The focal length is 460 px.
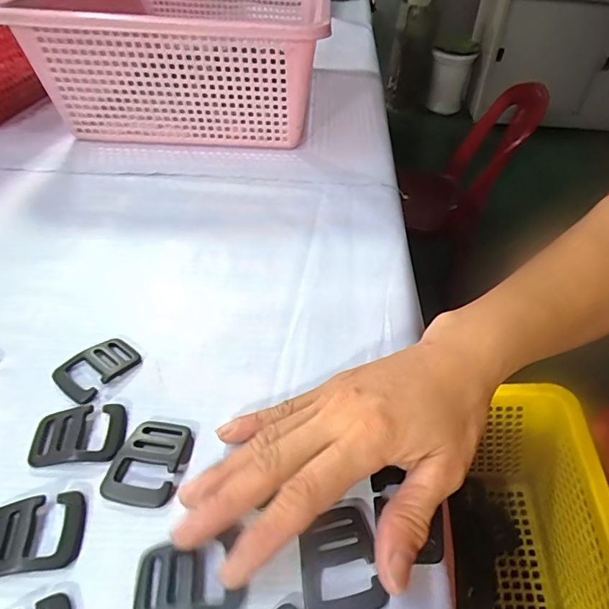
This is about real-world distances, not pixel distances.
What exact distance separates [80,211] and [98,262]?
0.256ft

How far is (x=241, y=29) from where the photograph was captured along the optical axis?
39.6 cm

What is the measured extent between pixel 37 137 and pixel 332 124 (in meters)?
0.328

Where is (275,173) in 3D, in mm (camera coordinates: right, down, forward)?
(-29, -132, 466)

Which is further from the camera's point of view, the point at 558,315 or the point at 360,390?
the point at 558,315

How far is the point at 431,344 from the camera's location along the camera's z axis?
24.1 centimetres

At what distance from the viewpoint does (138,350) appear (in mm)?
294

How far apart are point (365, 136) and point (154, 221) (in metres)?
0.282

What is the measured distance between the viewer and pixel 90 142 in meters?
0.499

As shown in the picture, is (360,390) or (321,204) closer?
(360,390)

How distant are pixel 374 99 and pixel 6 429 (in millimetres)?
581

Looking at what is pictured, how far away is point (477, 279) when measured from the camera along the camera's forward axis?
251.5 centimetres

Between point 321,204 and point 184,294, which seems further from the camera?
point 321,204

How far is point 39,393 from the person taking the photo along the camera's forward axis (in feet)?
0.878

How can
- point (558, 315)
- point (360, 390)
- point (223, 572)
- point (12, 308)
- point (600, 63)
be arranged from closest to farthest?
point (223, 572)
point (360, 390)
point (558, 315)
point (12, 308)
point (600, 63)

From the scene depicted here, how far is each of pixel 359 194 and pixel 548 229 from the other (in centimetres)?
244.8

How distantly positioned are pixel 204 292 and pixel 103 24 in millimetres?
252

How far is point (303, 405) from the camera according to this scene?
24.2 centimetres

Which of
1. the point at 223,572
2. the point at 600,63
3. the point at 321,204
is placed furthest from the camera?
the point at 600,63

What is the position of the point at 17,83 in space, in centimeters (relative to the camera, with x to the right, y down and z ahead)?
(-30.5, -23.7, 51.1)

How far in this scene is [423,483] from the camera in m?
0.200

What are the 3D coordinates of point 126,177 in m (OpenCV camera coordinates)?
(-0.169, -0.122, 0.453)

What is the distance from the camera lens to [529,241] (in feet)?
8.181
